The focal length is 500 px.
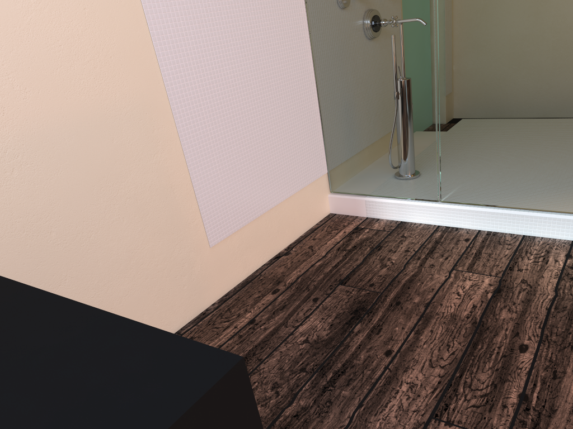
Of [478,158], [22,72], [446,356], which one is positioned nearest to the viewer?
[22,72]

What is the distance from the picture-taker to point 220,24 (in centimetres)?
208

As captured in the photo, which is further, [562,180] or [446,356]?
[562,180]

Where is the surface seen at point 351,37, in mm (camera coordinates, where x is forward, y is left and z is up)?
(2508, -330, 996)

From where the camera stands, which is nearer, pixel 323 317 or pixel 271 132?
pixel 323 317

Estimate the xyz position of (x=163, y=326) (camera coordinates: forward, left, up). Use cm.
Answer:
(206, 51, -38)

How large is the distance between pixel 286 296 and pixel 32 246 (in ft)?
3.59

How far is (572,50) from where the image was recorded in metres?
2.02

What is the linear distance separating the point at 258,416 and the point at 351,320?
1.36 meters

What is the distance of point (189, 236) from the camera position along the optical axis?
6.87ft

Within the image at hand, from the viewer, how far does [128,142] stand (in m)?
1.78

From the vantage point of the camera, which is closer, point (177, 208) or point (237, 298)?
point (177, 208)

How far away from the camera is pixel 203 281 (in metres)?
2.22

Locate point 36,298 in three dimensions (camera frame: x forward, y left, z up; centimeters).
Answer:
(87, 44, -11)

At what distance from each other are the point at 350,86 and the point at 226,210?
0.98 meters

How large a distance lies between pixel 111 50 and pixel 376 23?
1327 mm

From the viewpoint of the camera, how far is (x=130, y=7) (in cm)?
173

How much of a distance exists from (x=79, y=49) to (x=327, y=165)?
1.64 m

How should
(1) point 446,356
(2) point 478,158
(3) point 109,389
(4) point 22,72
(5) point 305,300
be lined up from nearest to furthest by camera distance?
(3) point 109,389
(4) point 22,72
(1) point 446,356
(5) point 305,300
(2) point 478,158

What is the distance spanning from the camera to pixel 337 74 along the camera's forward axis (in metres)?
2.64

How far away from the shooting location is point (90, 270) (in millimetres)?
1721

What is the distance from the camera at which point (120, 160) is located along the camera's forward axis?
1758mm

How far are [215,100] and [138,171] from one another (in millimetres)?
504
